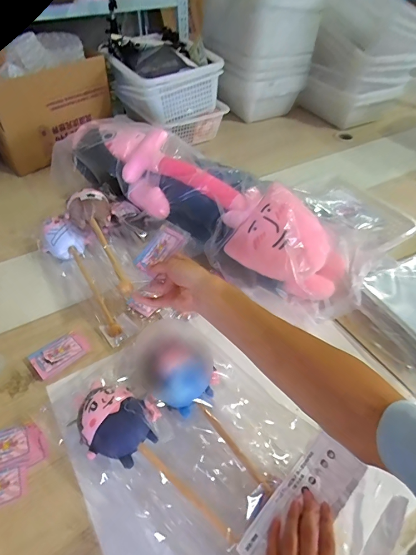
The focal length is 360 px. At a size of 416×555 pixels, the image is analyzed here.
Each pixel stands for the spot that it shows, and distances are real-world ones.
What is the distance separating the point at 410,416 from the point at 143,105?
41.54 inches

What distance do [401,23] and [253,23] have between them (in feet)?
1.66

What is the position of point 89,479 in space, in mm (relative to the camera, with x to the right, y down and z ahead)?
(-160, 272, 491)

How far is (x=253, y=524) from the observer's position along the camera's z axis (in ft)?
1.46

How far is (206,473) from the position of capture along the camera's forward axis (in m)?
0.48

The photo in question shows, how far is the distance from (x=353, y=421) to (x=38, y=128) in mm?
1078

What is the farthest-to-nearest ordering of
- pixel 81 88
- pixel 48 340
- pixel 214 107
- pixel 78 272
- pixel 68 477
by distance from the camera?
pixel 214 107
pixel 81 88
pixel 78 272
pixel 48 340
pixel 68 477

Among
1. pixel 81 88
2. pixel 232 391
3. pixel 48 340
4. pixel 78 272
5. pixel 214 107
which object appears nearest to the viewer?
pixel 232 391

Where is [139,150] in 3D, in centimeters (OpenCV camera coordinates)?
(-15.3, -28.3, 80.8)

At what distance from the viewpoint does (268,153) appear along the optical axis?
139.8 cm

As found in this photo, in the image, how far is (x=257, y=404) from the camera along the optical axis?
0.58 meters

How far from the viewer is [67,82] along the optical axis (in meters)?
1.01

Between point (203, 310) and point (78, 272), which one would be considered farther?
point (78, 272)

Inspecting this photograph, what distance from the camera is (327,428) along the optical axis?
0.39 metres

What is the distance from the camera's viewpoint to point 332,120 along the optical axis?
1.39m

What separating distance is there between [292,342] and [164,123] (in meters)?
0.88

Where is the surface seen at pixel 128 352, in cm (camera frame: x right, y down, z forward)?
(-13.1, 12.2, 59.5)

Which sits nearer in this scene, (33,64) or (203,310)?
(203,310)

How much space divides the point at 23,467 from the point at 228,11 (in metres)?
1.26

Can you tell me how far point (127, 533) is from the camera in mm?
455

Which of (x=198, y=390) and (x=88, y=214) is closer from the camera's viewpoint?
(x=198, y=390)

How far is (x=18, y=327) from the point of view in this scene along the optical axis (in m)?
0.68

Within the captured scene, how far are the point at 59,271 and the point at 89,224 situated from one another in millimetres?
134
